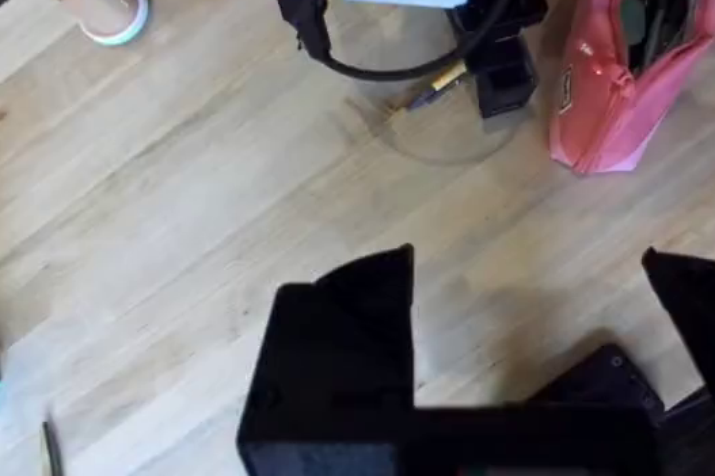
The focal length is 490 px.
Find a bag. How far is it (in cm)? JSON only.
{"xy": [643, 30], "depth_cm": 43.4}
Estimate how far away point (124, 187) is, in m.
0.523
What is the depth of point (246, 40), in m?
0.527
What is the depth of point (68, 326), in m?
0.511
